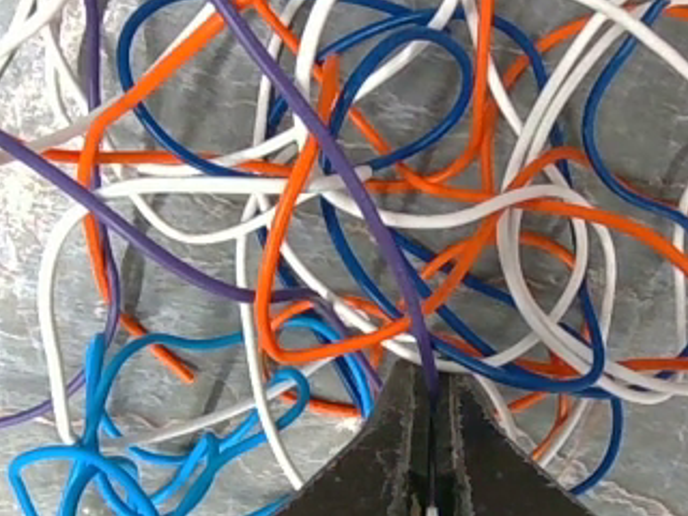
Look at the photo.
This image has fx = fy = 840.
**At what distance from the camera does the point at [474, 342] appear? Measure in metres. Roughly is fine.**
0.16 m

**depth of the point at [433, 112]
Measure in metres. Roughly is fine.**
0.15 m

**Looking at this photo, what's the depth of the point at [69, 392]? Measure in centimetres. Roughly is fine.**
17 cm

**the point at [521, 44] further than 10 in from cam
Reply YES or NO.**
NO

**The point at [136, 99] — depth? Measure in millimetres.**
137 mm

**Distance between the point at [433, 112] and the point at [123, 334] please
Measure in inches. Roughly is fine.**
3 in

